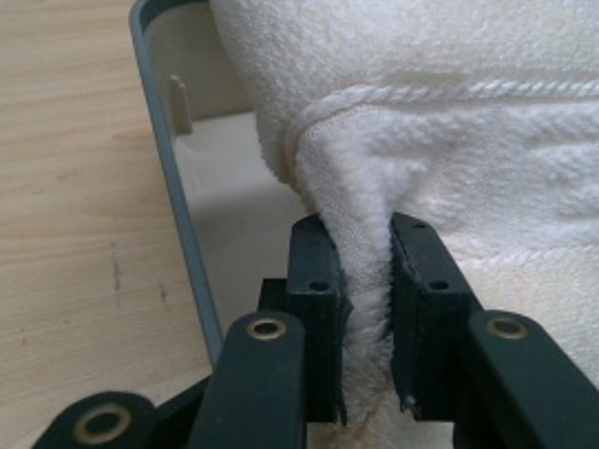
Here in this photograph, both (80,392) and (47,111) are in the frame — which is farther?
(47,111)

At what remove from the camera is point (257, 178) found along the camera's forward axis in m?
0.29

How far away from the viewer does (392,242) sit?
0.288 ft

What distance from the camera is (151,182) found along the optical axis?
0.28 metres

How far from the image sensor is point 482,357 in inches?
2.48

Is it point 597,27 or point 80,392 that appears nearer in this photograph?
point 597,27

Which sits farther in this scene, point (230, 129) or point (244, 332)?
point (230, 129)

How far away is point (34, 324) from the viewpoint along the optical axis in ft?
0.74

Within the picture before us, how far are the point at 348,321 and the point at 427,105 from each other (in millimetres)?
44

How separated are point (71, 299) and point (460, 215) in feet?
0.66

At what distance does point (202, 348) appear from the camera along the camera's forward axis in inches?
8.86

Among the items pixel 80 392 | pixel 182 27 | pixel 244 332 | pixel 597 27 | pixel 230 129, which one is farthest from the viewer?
pixel 230 129

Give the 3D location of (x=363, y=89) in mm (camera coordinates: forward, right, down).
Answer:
(87, 12, -25)

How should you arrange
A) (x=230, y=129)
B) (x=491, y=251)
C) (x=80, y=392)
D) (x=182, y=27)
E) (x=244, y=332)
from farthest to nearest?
(x=230, y=129)
(x=182, y=27)
(x=80, y=392)
(x=491, y=251)
(x=244, y=332)

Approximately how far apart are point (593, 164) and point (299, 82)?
0.07m

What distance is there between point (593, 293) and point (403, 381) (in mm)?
55

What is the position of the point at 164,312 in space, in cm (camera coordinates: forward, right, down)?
(23.4, -6.5, 4.3)

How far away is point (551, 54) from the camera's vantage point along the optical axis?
0.11 metres

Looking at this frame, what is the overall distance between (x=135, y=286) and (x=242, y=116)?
0.14 metres

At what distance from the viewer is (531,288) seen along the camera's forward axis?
0.324 ft

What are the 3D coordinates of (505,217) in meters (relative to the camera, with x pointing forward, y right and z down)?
(0.100, 0.043, -0.001)

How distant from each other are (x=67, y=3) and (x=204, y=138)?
19.6cm

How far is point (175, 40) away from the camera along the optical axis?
262mm
